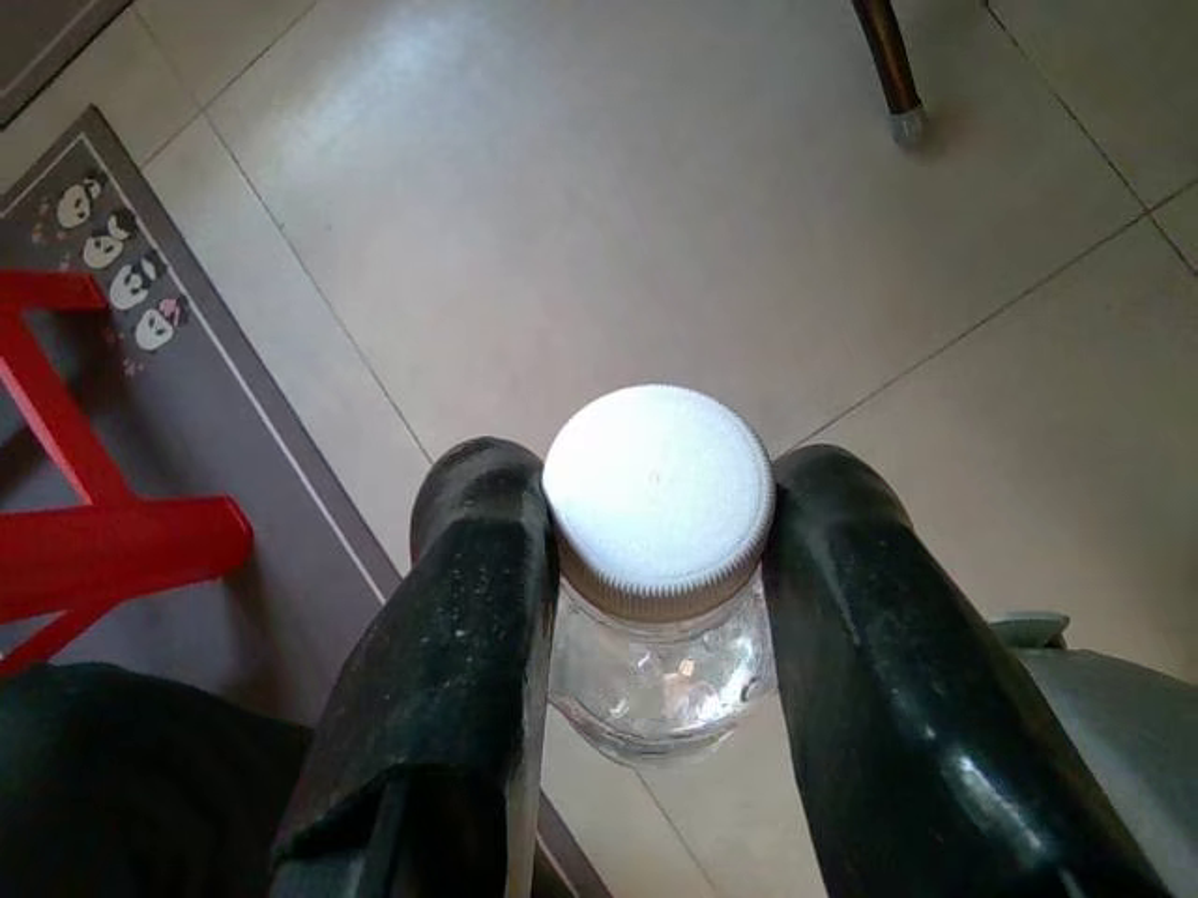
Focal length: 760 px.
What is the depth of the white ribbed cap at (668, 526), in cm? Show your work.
Real span ≈ 2.9 cm
Edge pixels: (636, 388), (689, 615)
Apparent span = sqrt((689 - 636)^2 + (615 - 388)^2) = 233 px
Distance from the camera = focal length * real span / apparent span = 760 * 2.9 / 233 = 9.5 cm
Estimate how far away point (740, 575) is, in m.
0.083
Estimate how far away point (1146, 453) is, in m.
0.566
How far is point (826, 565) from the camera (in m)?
0.072
